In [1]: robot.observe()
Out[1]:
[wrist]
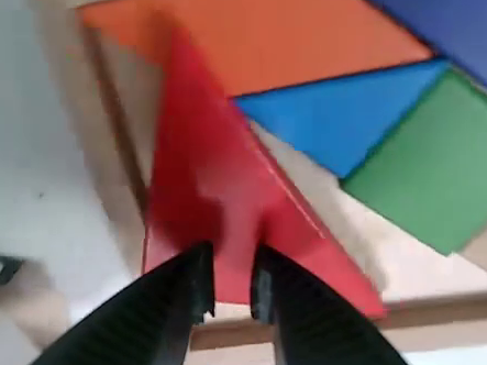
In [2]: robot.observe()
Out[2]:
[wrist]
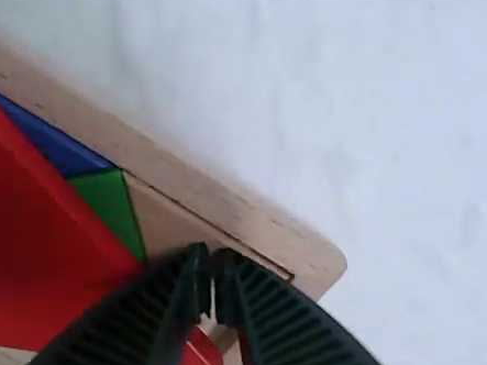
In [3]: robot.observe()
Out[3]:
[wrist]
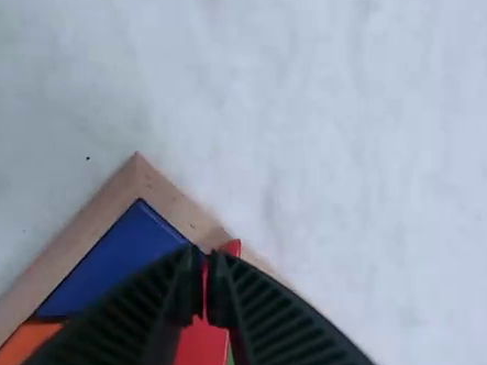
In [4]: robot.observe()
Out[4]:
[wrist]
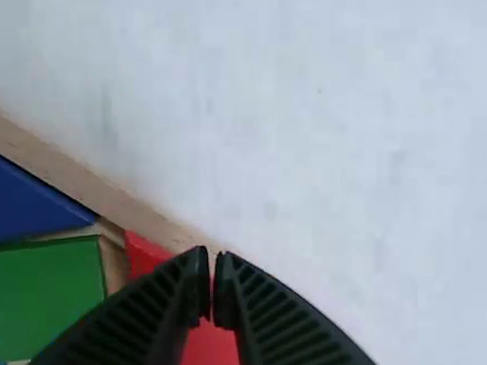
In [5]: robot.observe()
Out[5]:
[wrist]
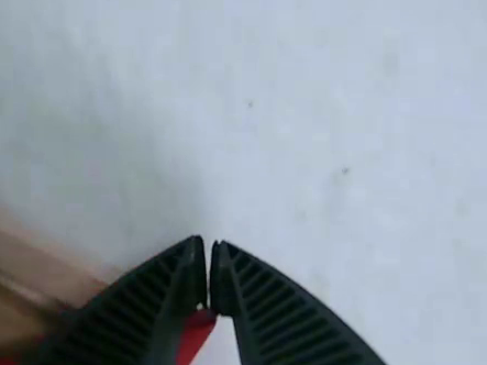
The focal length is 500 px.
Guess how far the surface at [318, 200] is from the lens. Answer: roughly 13.2 centimeters
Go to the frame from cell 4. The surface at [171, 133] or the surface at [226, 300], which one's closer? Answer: the surface at [226, 300]
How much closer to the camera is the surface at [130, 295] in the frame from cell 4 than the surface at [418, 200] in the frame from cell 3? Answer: 6.4 centimeters
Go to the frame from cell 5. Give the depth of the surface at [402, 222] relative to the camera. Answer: roughly 13.6 centimeters
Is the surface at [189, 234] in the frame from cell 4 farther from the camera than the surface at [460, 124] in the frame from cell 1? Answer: yes
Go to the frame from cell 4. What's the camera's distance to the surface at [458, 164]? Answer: roughly 16.4 centimeters
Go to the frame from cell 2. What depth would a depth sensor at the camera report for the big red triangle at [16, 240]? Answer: roughly 12.2 centimeters
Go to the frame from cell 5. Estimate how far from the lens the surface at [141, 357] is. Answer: roughly 8.8 centimeters
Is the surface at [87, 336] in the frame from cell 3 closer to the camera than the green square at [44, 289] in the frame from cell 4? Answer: yes
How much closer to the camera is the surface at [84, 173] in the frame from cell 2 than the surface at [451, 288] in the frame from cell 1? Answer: 3.4 centimeters
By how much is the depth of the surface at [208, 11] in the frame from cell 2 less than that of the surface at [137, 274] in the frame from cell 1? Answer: 3.8 centimeters
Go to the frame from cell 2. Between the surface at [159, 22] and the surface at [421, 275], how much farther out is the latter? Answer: roughly 2.8 centimeters
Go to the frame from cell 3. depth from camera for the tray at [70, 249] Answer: roughly 16.2 centimeters
